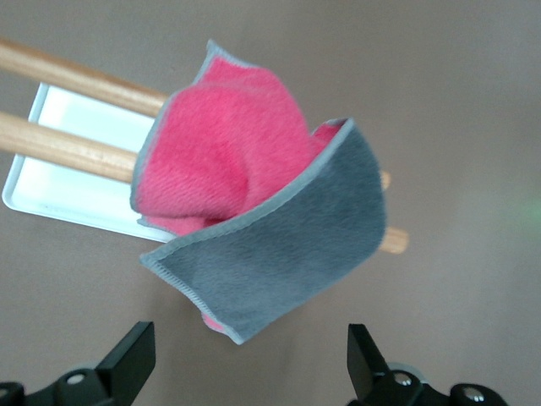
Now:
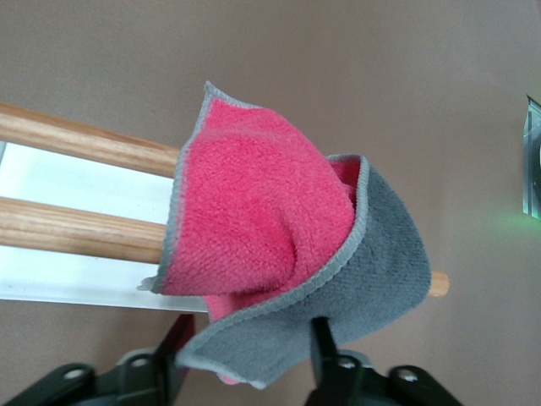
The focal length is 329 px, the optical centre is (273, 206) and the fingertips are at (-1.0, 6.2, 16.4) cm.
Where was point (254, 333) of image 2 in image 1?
[214, 259]
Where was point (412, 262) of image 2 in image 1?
[364, 212]
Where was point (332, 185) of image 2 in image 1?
[298, 136]
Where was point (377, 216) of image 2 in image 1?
[337, 168]
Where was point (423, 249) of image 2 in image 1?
[382, 203]
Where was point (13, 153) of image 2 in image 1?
[52, 97]
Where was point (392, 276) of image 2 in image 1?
[340, 220]
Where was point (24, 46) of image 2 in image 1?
[67, 4]
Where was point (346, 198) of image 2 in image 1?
[308, 148]
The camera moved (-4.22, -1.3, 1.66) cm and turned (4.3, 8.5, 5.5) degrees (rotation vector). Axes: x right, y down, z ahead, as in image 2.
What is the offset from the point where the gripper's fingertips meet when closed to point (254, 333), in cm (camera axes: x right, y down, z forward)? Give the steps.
Same point in image 1: (214, 259)
Lens distortion: small
Without the rotation = (214, 259) rotated by (-4.3, -8.5, -5.5) degrees = (167, 295)
Shift in x = 167 - 254 = -87 px
Pixels from centre = 167 - 273 = -106 px
Depth = (focal length · move right - pixels from centre · move ahead) / shift = (329 · (-4.22) - (-106) · 1.66) / (-87) = (-1388.38 - (-175.96)) / (-87) = -1212.42 / (-87) = 13.9 cm
Right of the camera = (x - centre x) · depth / focal length = (254 - 273) · 13.9 / 329 = -0.8 cm
Down from the camera = (y - centre y) · depth / focal length = (333 - 206) · 13.9 / 329 = 5.4 cm
From the fingertips = (right, down, depth) - fingertips = (-0.8, 5.4, 13.9) - (-1.0, 6.2, 16.4) = (0.2, -0.8, -2.5) cm
Between the fingers? maybe
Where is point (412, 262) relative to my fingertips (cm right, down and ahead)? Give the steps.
Same point in image 1: (364, 212)
Lens distortion: small
Without the rotation = (364, 212) rotated by (-4.3, -8.5, -5.5) degrees = (315, 230)
Shift in x = 315 - 412 = -97 px
Pixels from centre = 315 - 273 = 42 px
Depth = (focal length · move right - pixels from centre · move ahead) / shift = (329 · (-4.22) - 42 · 1.66) / (-97) = (-1388.38 - 69.72) / (-97) = -1458.1 / (-97) = 15.0 cm
Right of the camera = (x - centre x) · depth / focal length = (412 - 273) · 15.0 / 329 = 6.3 cm
Down from the camera = (y - centre y) · depth / focal length = (262 - 206) · 15.0 / 329 = 2.6 cm
From the fingertips = (right, down, depth) - fingertips = (6.3, 2.6, 15.0) - (-1.0, 6.2, 16.4) = (7.3, -3.6, -1.4) cm
Between the fingers? no
